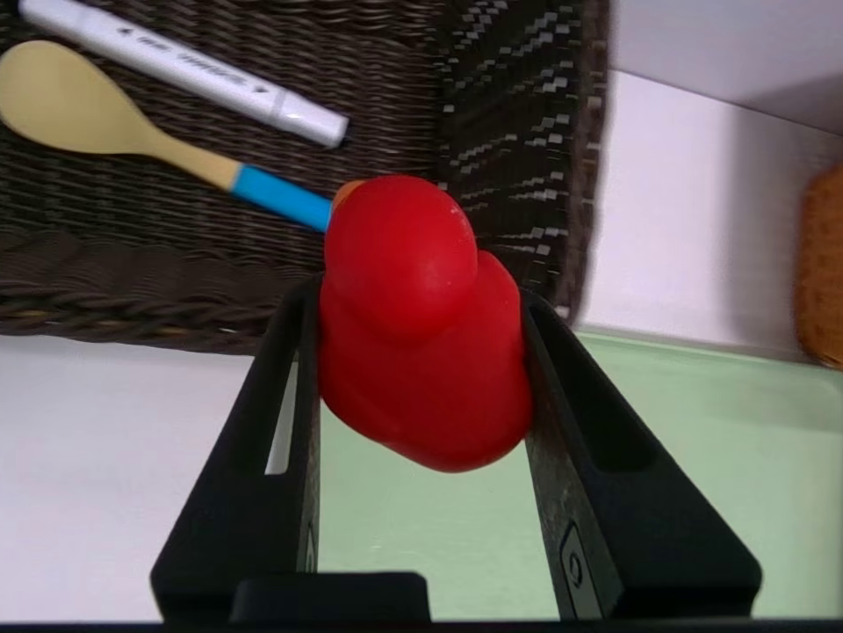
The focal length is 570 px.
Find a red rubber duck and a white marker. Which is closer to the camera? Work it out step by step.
Red rubber duck: at (424, 376), depth ≈ 11.5 cm
White marker: at (322, 124), depth ≈ 26.3 cm
Compare the depths: 11.5 < 26.3
Closer: red rubber duck
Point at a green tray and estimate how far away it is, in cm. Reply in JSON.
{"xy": [756, 420], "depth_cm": 36.8}
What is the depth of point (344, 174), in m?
0.29
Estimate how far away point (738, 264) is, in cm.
37.3
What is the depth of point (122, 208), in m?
0.26
